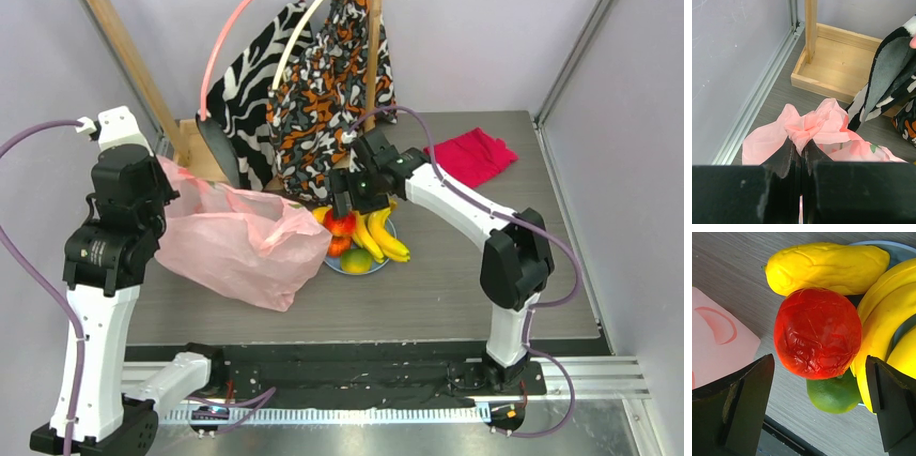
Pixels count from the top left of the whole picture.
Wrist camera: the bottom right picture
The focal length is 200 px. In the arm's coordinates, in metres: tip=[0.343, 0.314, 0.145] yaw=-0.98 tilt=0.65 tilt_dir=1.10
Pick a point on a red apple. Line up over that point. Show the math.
Red apple: pixel (815, 331)
Where the gripper would land: (820, 360)
Gap right in the image: about -0.003 m
Gap up in the image: about 0.022 m
Image right, in the arm's axes = (cos(yaw), sin(yaw)) = (cos(-0.98), sin(-0.98)) = (0.557, -0.830)
Image up, in the arm's axes = (-sin(yaw), cos(yaw)) = (0.830, 0.557)
Move = gap right * image right + gap up * image up = -0.003 * (0.557, -0.830) + 0.022 * (0.830, 0.557) = (0.017, 0.015) m
New position = tip + move = (0.343, 0.314) + (0.017, 0.015) = (0.360, 0.329) m
Length of the move = sqrt(0.017^2 + 0.015^2) = 0.023 m
Lined up before the move (within 0.02 m)? 0.023 >= 0.02, so no
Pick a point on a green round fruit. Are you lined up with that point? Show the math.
Green round fruit: pixel (831, 393)
Where the gripper would land: (820, 360)
Gap right in the image: about -0.008 m (as if seen from straight overhead; perspective puts the point's pixel right of the landing spot)
Gap up in the image: about -0.066 m
Image right, in the arm's axes = (cos(yaw), sin(yaw)) = (cos(-0.98), sin(-0.98)) = (0.557, -0.830)
Image up, in the arm's axes = (-sin(yaw), cos(yaw)) = (0.830, 0.557)
Move = gap right * image right + gap up * image up = -0.008 * (0.557, -0.830) + (-0.066) * (0.830, 0.557) = (-0.059, -0.030) m
New position = tip + move = (0.343, 0.314) + (-0.059, -0.030) = (0.284, 0.284) m
Length of the move = sqrt((-0.059)^2 + (-0.030)^2) = 0.066 m
Lined up (within 0.02 m)? 0.066 >= 0.02, so no
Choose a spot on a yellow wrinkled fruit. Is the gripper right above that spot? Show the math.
Yellow wrinkled fruit: pixel (828, 266)
Where the gripper would land: (820, 360)
Gap right in the image: about -0.012 m (as if seen from straight overhead; perspective puts the point's pixel right of the landing spot)
Gap up in the image: about 0.066 m
Image right, in the arm's axes = (cos(yaw), sin(yaw)) = (cos(-0.98), sin(-0.98)) = (0.557, -0.830)
Image up, in the arm's axes = (-sin(yaw), cos(yaw)) = (0.830, 0.557)
Move = gap right * image right + gap up * image up = -0.012 * (0.557, -0.830) + 0.066 * (0.830, 0.557) = (0.048, 0.047) m
New position = tip + move = (0.343, 0.314) + (0.048, 0.047) = (0.391, 0.361) m
Length of the move = sqrt(0.048^2 + 0.047^2) = 0.067 m
Lined up (within 0.02 m)? 0.067 >= 0.02, so no
